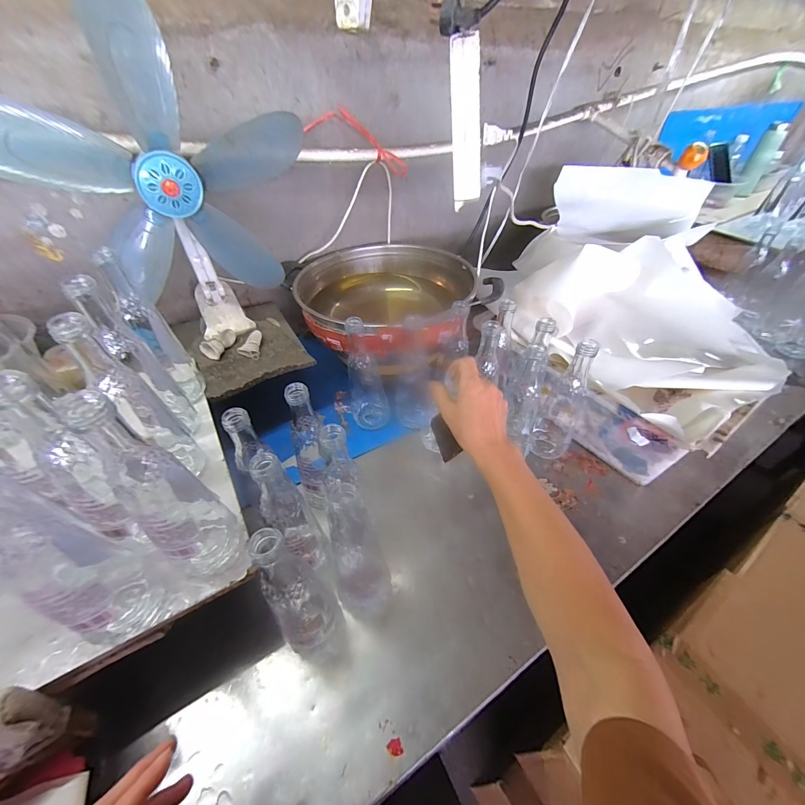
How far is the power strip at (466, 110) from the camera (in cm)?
44.7
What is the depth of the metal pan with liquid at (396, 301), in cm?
68.3
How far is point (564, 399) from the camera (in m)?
0.51
